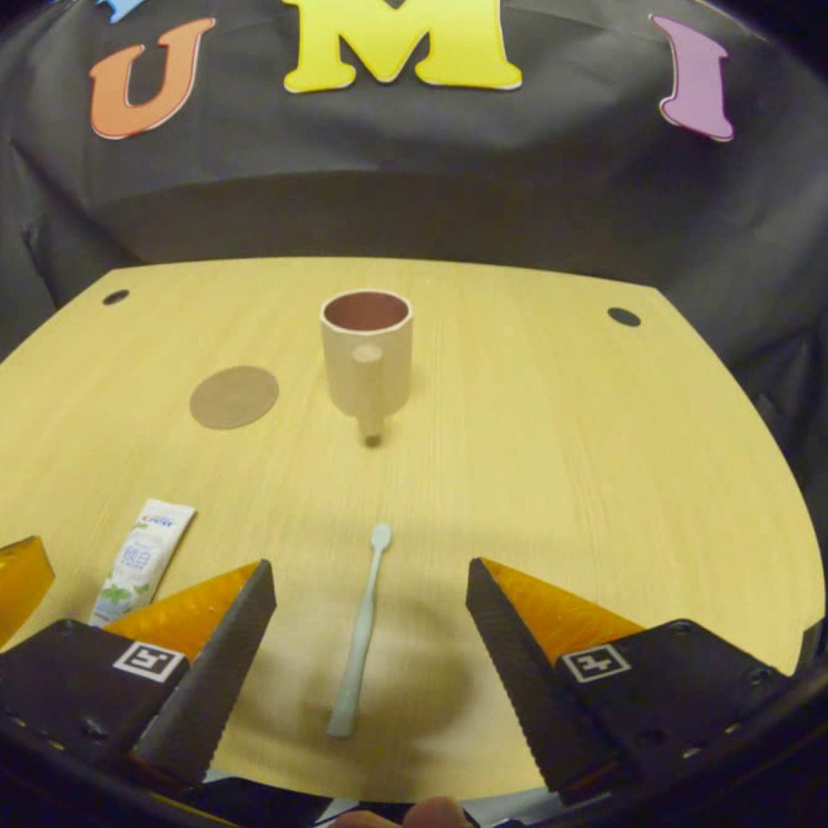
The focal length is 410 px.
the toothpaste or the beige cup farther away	beige cup
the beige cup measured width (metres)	0.069
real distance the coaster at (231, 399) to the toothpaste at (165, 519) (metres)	0.158
